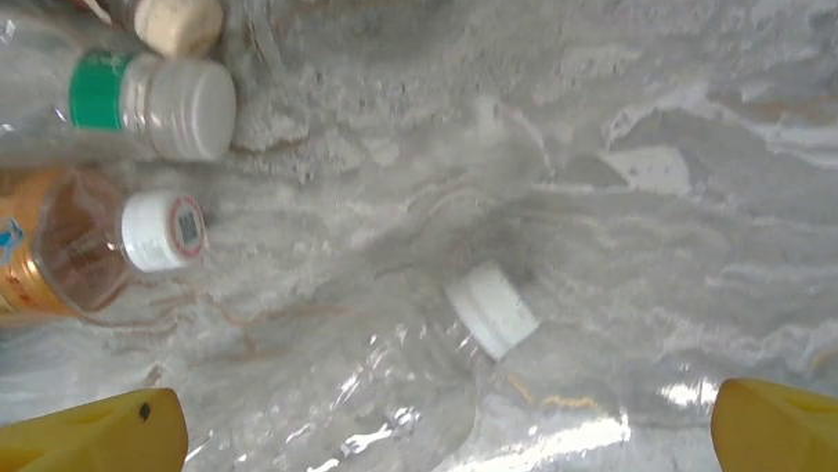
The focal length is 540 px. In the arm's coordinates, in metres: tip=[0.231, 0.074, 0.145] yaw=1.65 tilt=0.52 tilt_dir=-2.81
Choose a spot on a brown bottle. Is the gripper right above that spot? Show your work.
Brown bottle: pixel (75, 237)
Spot straight below the gripper: (486, 326)
Error right in the picture ≈ -0.148 m
Error up in the picture ≈ 0.033 m
Picture right, in the arm's axes = (cos(yaw), sin(yaw)) = (cos(1.65), sin(1.65)) = (-0.079, 0.997)
Picture up, in the arm's axes = (-sin(yaw), cos(yaw)) = (-0.997, -0.079)
Move = error right × picture right + error up × picture up = -0.148 × (-0.079, 0.997) + 0.033 × (-0.997, -0.079) = (-0.021, -0.150) m
New position = tip + move = (0.231, 0.074) + (-0.021, -0.150) = (0.210, -0.076) m
Length of the move = √((-0.021)² + (-0.150)²) = 0.151 m
Lined up (within 0.02 m)? 0.151 ≥ 0.02, so no
